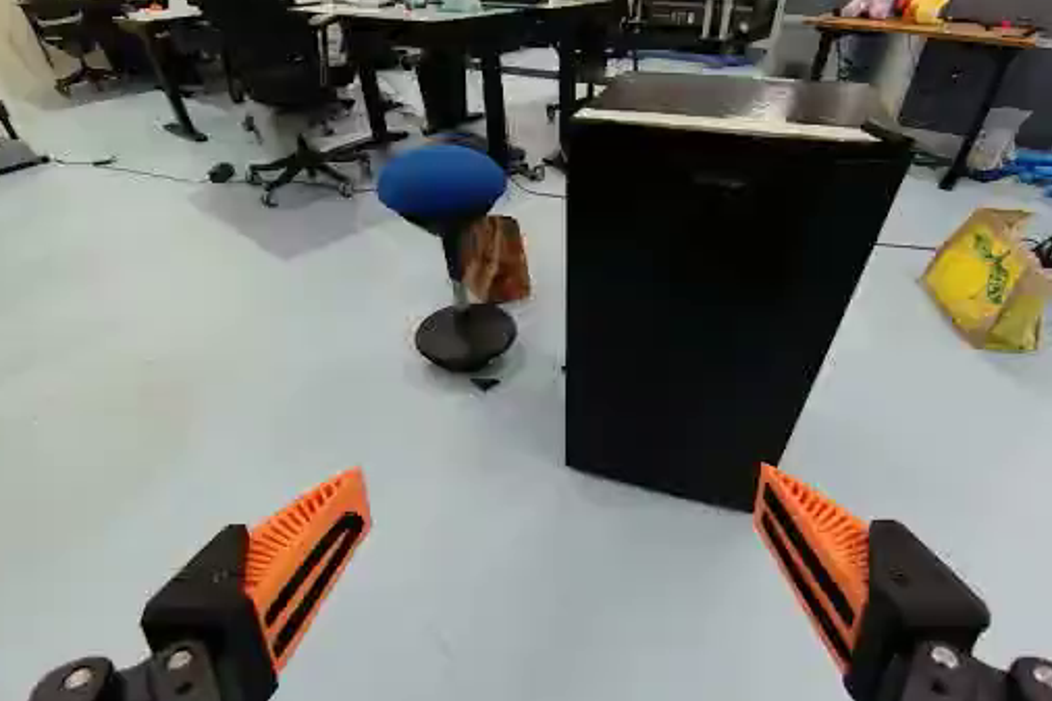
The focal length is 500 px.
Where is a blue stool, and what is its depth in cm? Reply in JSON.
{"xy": [441, 188], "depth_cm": 111.5}
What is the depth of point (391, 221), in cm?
232.8
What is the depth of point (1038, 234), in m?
2.153
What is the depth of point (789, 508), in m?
0.154
